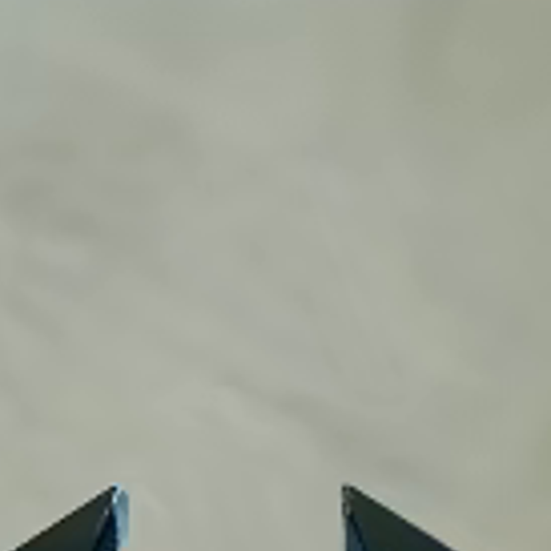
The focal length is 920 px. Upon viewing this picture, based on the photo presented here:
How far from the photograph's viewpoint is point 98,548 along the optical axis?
0.139 metres

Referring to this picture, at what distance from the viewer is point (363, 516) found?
150 millimetres

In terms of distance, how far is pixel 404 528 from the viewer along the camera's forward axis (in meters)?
0.143

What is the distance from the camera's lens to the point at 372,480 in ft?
1.120

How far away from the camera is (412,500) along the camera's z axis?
0.339 meters

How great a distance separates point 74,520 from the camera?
0.474 ft

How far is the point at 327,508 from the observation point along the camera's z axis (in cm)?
34.9

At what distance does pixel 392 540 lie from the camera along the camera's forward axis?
13.8 cm
